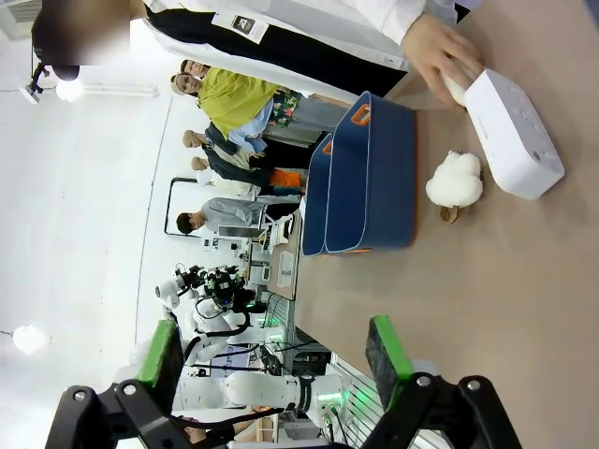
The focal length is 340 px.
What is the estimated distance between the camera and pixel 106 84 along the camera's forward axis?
418.2cm

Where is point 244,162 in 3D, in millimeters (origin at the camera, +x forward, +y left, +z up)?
(3431, 575, 714)

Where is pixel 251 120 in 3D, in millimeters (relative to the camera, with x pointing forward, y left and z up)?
(2446, 369, 836)

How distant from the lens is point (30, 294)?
11.478 ft

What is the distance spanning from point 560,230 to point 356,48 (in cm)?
53.3

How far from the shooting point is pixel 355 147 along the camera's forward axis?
0.73 meters

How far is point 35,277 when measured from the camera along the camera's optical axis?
357.3 cm

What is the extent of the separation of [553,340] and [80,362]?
4.93 metres

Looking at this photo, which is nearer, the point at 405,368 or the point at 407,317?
the point at 405,368

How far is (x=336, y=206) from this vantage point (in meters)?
0.70

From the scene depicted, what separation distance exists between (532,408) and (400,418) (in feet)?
0.99

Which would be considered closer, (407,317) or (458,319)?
(458,319)

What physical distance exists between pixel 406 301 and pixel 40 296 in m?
4.82

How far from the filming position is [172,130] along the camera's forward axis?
15.483ft

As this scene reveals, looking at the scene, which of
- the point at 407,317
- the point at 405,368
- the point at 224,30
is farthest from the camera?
the point at 224,30

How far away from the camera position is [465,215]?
0.42 meters

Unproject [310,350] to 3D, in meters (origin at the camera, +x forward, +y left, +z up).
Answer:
(2.156, -0.066, -0.789)

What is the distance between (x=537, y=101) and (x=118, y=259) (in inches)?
187.34

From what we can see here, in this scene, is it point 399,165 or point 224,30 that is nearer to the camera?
point 399,165

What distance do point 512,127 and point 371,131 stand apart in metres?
0.29

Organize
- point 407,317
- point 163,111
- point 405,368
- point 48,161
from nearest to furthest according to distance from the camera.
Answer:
point 405,368 < point 407,317 < point 48,161 < point 163,111

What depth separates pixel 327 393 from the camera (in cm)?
103.4

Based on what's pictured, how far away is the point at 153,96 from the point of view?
465.0 centimetres
